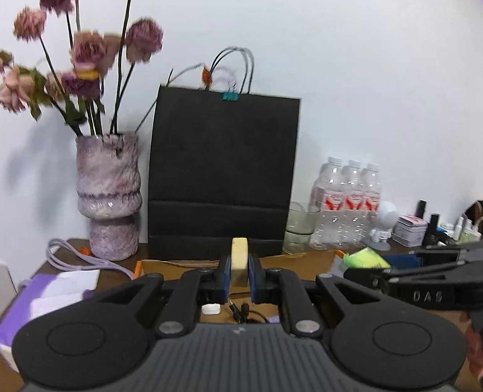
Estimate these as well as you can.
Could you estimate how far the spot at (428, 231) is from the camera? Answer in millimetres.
572 mm.
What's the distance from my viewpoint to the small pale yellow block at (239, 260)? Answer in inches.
5.0 in.
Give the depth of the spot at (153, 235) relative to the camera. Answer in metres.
0.394 m.
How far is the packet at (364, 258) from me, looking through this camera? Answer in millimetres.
198 mm.
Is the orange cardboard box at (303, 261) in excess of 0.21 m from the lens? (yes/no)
Yes.
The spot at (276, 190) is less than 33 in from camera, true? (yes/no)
Yes.
